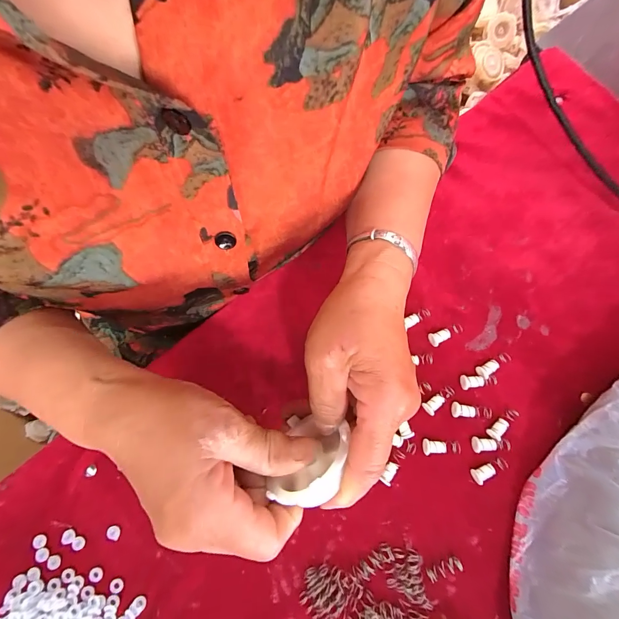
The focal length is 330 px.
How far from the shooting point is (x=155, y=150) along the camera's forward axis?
0.534ft

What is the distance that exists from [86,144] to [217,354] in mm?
173

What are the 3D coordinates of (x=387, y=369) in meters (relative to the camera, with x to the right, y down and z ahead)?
(0.040, 0.030, 0.168)

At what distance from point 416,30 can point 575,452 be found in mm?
283

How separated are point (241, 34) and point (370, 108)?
78mm

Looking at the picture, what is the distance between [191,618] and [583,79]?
1.897 ft

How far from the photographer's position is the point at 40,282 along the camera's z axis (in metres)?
0.160

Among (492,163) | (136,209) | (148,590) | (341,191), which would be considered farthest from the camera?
(492,163)

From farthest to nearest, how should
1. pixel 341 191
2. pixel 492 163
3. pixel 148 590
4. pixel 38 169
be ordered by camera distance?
1. pixel 492 163
2. pixel 148 590
3. pixel 341 191
4. pixel 38 169

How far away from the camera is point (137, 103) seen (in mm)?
145

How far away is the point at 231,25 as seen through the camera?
0.134m

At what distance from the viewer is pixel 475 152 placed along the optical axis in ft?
1.005

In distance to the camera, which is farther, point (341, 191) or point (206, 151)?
point (341, 191)

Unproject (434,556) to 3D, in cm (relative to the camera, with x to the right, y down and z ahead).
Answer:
(9.4, 18.6, 24.8)

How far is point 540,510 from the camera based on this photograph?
0.798 ft

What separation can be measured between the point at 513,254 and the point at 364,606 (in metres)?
0.301

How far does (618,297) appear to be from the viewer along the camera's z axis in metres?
0.284

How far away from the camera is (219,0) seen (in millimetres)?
125

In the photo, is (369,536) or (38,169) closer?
(38,169)

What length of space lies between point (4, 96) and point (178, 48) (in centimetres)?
6.4

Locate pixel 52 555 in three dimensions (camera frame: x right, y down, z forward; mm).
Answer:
(-194, 186, 249)

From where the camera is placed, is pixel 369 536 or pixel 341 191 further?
pixel 369 536

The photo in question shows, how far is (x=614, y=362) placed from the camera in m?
0.269
